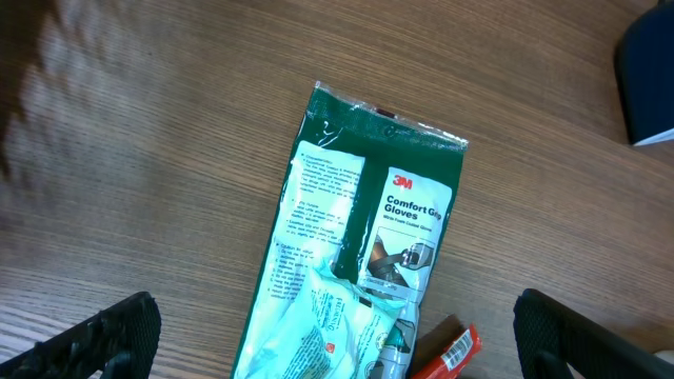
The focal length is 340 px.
The point at (85, 186) and the point at (554, 272): which of them is farther from the lens? -> The point at (554, 272).
How far back from the lens is the point at (600, 73), in mm? Roughly is fine. Write numbers in words. -> Three hundred twenty-eight millimetres.
Please determine whether the point at (405, 38) is closer to the camera than the point at (43, 90). (Y/N) -> N.
If I'm looking through this camera, how far away is the point at (152, 253), in mm? Roughly is fine. Write numbers in words. -> Two hundred forty millimetres.
How much distance separates the camera from the point at (282, 280), in mm? Roughly is fine. Write numbers in words. -> Two hundred forty millimetres.
I need the actual distance from the point at (152, 253) to the point at (85, 186), not the on-screen one. (Unit: mm) Roughly is fine. Write numbers in words. -> Sixty-four millimetres.
